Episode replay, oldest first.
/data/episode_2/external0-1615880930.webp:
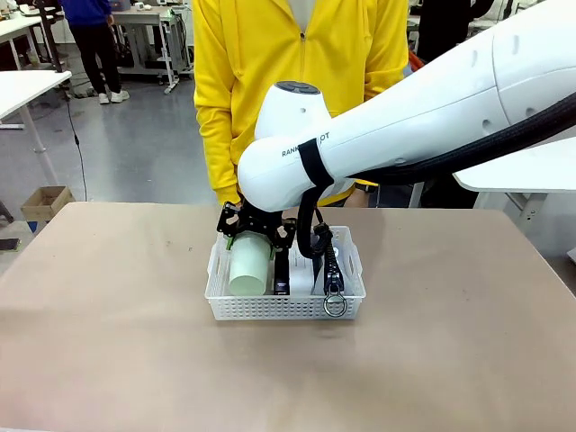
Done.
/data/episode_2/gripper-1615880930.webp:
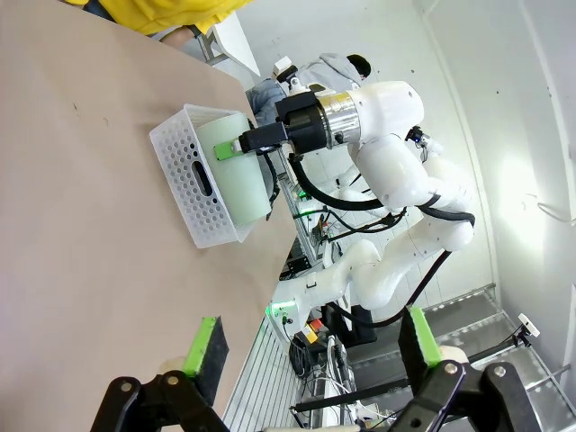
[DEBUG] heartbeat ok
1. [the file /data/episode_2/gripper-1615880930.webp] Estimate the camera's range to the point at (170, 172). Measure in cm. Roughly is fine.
The point at (170, 172) sits about 45 cm away.
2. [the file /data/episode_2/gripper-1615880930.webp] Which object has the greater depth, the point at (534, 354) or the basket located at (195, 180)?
The point at (534, 354) is farther.
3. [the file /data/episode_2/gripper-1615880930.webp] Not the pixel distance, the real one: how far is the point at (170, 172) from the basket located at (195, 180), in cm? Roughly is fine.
Around 4 cm, point to point.
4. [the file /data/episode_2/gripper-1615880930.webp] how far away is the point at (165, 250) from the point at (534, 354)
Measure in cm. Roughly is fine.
I get 400 cm.
